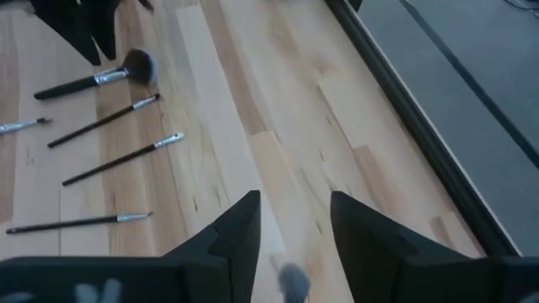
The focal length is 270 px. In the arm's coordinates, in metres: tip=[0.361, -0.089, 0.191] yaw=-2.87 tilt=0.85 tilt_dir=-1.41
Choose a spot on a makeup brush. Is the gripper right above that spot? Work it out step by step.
Makeup brush: at (137, 68)
Where the gripper would land: (256, 259)
Error right in the image ≈ -0.170 m
Error up in the image ≈ 0.242 m
Image right, in the arm's axes = (cos(yaw), sin(yaw)) = (cos(-2.87), sin(-2.87)) = (-0.963, -0.268)
Image up, in the arm's axes = (-sin(yaw), cos(yaw)) = (0.268, -0.963)
Move = error right * image right + error up * image up = -0.170 * (-0.963, -0.268) + 0.242 * (0.268, -0.963) = (0.229, -0.187) m
Goal = tip + move = (0.361, -0.089) + (0.229, -0.187) = (0.590, -0.276) m
Length of the move = sqrt(0.229^2 + (-0.187)^2) = 0.296 m
Lined up (within 0.02 m)? 0.296 >= 0.02, so no
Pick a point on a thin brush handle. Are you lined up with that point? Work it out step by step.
Thin brush handle: at (85, 83)
Where the gripper would land: (256, 259)
Error right in the image ≈ -0.229 m
Error up in the image ≈ 0.209 m
Image right, in the arm's axes = (cos(yaw), sin(yaw)) = (cos(-2.87), sin(-2.87)) = (-0.963, -0.268)
Image up, in the arm's axes = (-sin(yaw), cos(yaw)) = (0.268, -0.963)
Move = error right * image right + error up * image up = -0.229 * (-0.963, -0.268) + 0.209 * (0.268, -0.963) = (0.277, -0.140) m
Goal = tip + move = (0.361, -0.089) + (0.277, -0.140) = (0.638, -0.229) m
Length of the move = sqrt(0.277^2 + (-0.140)^2) = 0.310 m
Lined up (within 0.02 m)? 0.310 >= 0.02, so no
